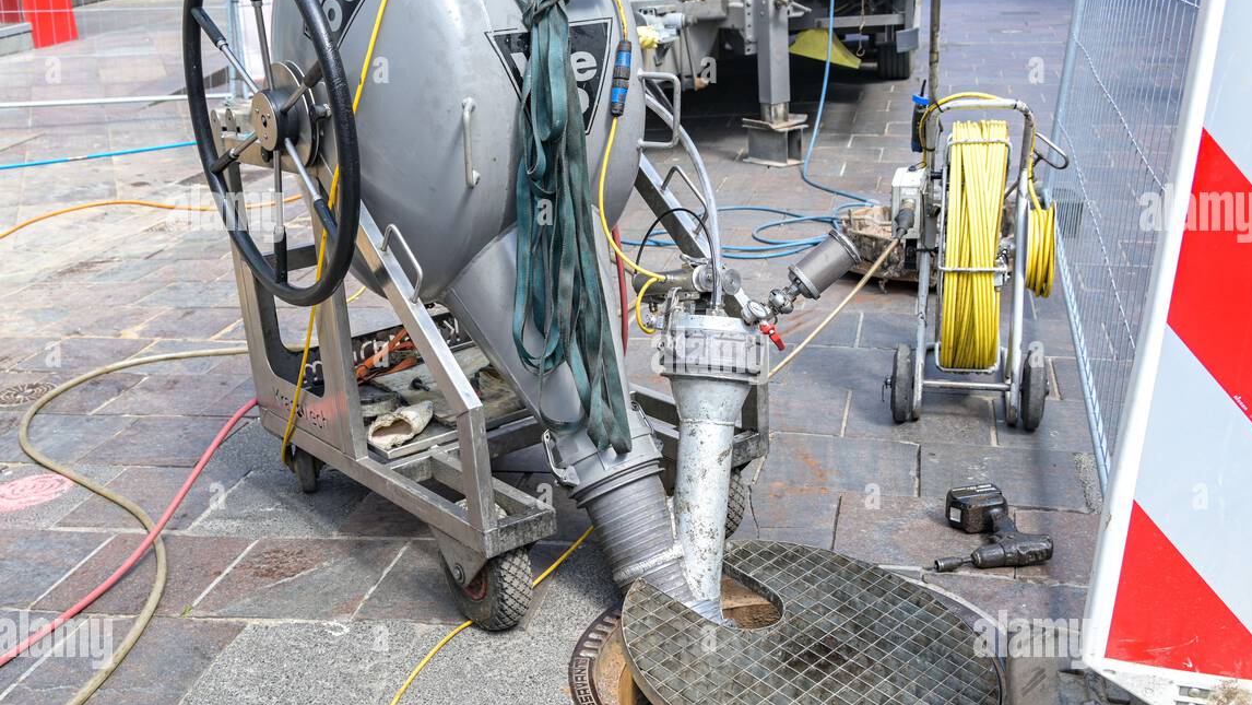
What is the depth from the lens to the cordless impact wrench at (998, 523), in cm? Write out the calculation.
Opposite edges: (935, 560), (1049, 559)
Real size parallel to the image plane: about 35.7 cm
Apparent size = sqrt((1049 - 935)^2 + (560 - 559)^2) = 114 px
Focal length: about 1220 px
Depth = focal length * real size / apparent size = 1220 * 35.7 / 114 = 382.1 cm
